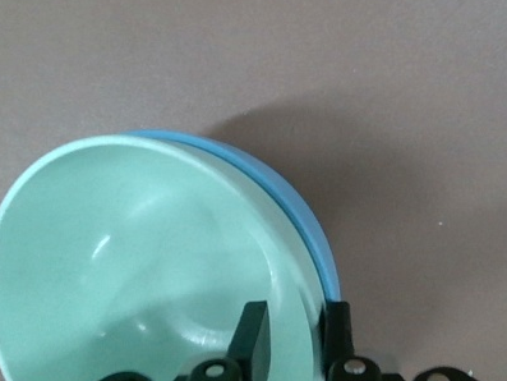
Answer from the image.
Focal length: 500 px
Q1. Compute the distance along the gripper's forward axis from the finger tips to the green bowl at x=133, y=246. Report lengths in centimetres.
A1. 5 centimetres

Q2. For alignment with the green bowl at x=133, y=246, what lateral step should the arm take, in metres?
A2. Left 0.07 metres

